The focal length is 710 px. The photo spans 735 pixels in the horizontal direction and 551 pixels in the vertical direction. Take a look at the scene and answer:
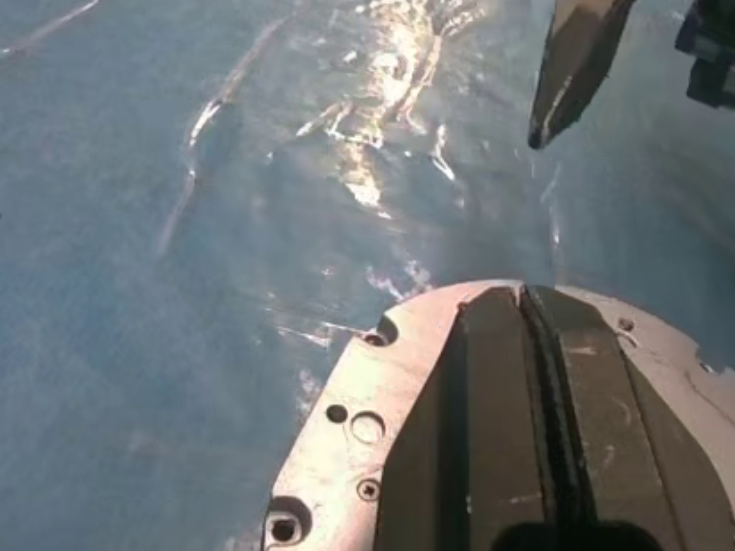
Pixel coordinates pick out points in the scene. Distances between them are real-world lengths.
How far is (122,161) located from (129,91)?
1.31 inches

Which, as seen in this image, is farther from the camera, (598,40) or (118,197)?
(118,197)

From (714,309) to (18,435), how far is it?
190 millimetres

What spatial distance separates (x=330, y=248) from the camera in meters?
0.192

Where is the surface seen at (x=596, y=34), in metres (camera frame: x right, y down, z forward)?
(0.052, -0.055, 0.154)

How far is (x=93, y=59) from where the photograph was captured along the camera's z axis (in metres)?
0.226

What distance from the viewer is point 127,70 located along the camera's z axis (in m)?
0.226

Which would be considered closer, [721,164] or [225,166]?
[225,166]

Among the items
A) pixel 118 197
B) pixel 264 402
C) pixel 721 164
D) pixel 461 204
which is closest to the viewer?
pixel 264 402

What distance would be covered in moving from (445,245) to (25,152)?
0.114 meters

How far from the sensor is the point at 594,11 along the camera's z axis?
0.517 feet

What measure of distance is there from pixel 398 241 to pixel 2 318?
9.8 cm

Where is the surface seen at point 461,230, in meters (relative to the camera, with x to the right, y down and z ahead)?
(0.028, -0.013, 0.209)

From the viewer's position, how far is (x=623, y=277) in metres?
0.213

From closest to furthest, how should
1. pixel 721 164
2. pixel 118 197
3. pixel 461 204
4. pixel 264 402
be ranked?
1. pixel 264 402
2. pixel 118 197
3. pixel 461 204
4. pixel 721 164

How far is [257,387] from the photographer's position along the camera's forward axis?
15.7 cm

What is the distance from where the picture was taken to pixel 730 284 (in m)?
0.223

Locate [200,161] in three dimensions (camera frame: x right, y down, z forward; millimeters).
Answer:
(-47, -32, 204)

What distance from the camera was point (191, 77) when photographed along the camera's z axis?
23.0cm

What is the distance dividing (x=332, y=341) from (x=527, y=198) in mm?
92

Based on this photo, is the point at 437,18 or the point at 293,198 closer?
the point at 293,198

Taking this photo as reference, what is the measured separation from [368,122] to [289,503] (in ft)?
0.483

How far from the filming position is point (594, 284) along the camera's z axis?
0.208 meters
